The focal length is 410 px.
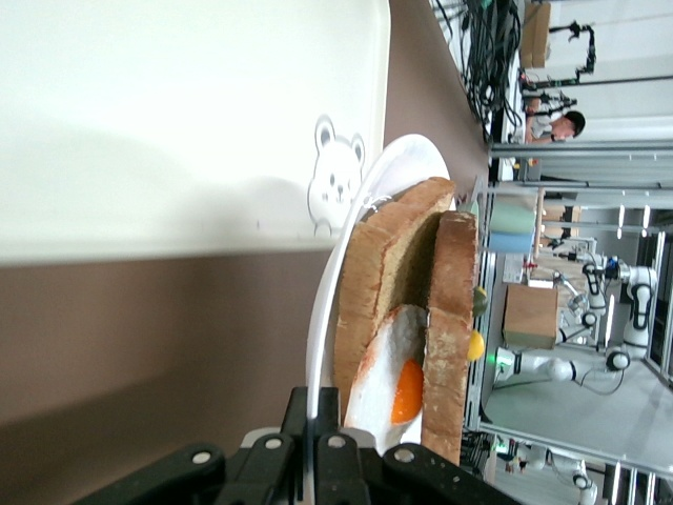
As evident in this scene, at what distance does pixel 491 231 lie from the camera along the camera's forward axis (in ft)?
3.50

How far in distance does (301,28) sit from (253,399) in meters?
0.27

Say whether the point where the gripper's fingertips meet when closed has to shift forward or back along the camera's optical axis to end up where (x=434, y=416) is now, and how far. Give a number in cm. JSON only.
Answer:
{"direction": "forward", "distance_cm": 2.4}

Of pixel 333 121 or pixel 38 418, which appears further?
pixel 333 121

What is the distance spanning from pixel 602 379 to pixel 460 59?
2.15m

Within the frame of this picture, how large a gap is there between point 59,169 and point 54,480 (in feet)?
0.42

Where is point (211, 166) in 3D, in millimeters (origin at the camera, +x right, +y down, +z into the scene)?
(-72, -51, 228)

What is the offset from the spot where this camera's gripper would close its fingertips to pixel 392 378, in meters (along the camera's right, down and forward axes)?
(0.036, -0.005, 0.030)

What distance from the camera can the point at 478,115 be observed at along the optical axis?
1.03m

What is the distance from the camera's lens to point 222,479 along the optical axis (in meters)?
0.11

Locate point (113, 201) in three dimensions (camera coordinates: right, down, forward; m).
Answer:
(-0.100, -0.025, 0.178)

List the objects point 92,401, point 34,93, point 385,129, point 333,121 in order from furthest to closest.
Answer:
point 385,129, point 333,121, point 92,401, point 34,93

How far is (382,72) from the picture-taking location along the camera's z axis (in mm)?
434

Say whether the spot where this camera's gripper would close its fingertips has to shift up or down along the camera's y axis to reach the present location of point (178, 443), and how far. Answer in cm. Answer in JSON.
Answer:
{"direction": "down", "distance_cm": 4.2}

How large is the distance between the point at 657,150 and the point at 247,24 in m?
1.31

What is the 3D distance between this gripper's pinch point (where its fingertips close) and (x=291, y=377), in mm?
174

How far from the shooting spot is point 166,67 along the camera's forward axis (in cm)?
19.6

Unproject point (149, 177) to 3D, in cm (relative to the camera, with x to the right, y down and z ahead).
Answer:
(-9.1, -3.8, 19.4)

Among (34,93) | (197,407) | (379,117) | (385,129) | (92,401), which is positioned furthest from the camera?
(385,129)

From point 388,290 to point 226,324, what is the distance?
126 millimetres

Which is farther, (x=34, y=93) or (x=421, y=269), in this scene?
(x=421, y=269)

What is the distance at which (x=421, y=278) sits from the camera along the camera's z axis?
0.21 meters

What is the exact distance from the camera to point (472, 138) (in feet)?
3.33

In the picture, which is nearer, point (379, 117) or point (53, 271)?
point (53, 271)

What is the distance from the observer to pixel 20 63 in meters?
0.14

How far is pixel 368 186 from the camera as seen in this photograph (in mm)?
164

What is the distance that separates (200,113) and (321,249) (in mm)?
164
